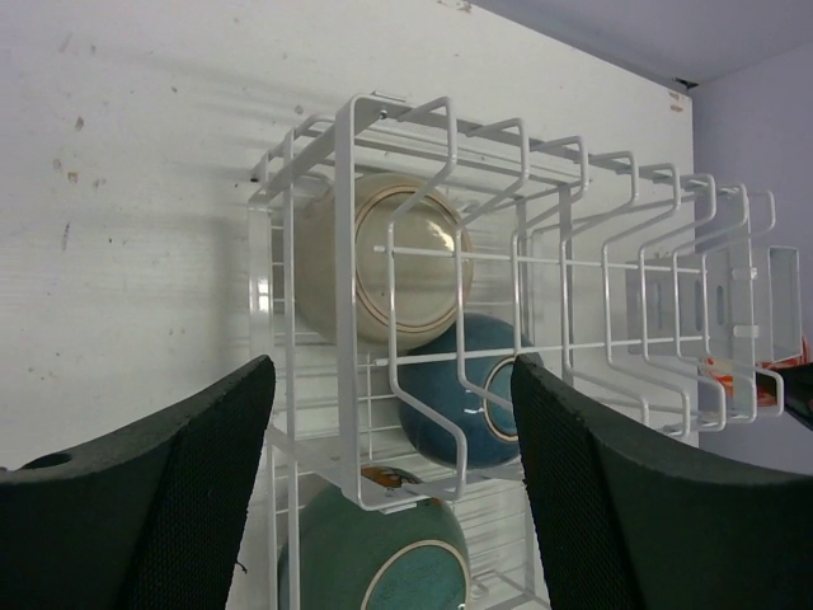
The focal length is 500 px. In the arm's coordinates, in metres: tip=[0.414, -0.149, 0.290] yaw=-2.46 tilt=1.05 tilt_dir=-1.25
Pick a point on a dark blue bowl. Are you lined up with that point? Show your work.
Dark blue bowl: at (487, 425)
Going straight down, the gripper lands at: (339, 385)
Error right in the image ≈ 0.180 m
Error up in the image ≈ -0.039 m
Image right, in the arm's axes = (cos(yaw), sin(yaw)) = (cos(-2.46), sin(-2.46)) = (-0.777, -0.630)
Image up, in the arm's axes = (-sin(yaw), cos(yaw)) = (0.630, -0.777)
Move = error right * image right + error up * image up = 0.180 * (-0.777, -0.630) + (-0.039) * (0.630, -0.777) = (-0.164, -0.083) m
New position = tip + move = (0.414, -0.149) + (-0.164, -0.083) = (0.250, -0.232) m
Length of the move = sqrt((-0.164)^2 + (-0.083)^2) = 0.184 m
Lined up (within 0.02 m)? 0.184 >= 0.02, so no
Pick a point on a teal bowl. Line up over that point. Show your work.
Teal bowl: at (402, 559)
Going straight down, the gripper lands at: (339, 385)
Error right in the image ≈ 0.106 m
Error up in the image ≈ -0.125 m
Image right, in the arm's axes = (cos(yaw), sin(yaw)) = (cos(-2.46), sin(-2.46)) = (-0.777, -0.630)
Image up, in the arm's axes = (-sin(yaw), cos(yaw)) = (0.630, -0.777)
Move = error right * image right + error up * image up = 0.106 * (-0.777, -0.630) + (-0.125) * (0.630, -0.777) = (-0.161, 0.030) m
New position = tip + move = (0.414, -0.149) + (-0.161, 0.030) = (0.253, -0.119) m
Length of the move = sqrt((-0.161)^2 + 0.030^2) = 0.164 m
Lined up before the move (within 0.02 m)? 0.164 >= 0.02, so no
